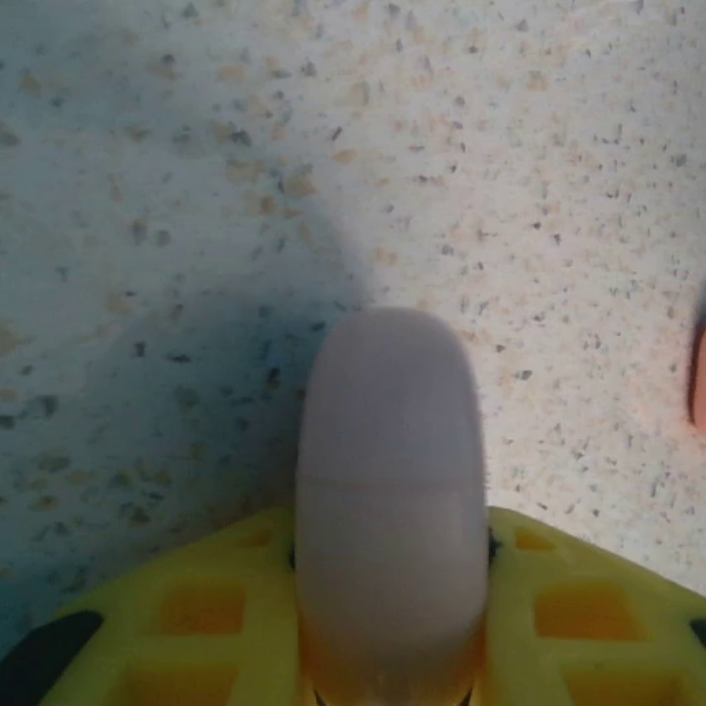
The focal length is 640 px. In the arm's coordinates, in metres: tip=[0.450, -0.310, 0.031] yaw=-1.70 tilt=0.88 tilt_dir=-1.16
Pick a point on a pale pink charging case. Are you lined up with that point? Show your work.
Pale pink charging case: at (392, 476)
Going straight down, the gripper lands at: (327, 518)
Offset right in the image ≈ -0.019 m, after correcting for the viewing angle (in raw pixels, the point is right of the landing spot)
Offset up in the image ≈ 0.019 m
Image right, in the arm's axes = (cos(yaw), sin(yaw)) = (cos(-1.70), sin(-1.70)) = (-0.129, -0.992)
Image up, in the arm's axes = (-sin(yaw), cos(yaw)) = (0.992, -0.129)
Move = offset right × image right + offset up × image up = -0.019 × (-0.129, -0.992) + 0.019 × (0.992, -0.129) = (0.021, 0.016) m
Target = tip + move = (0.450, -0.310) + (0.021, 0.016) = (0.471, -0.294) m
Length of the move = √(0.021² + 0.016²) = 0.026 m
Lined up (within 0.02 m)? 0.026 ≥ 0.02, so no
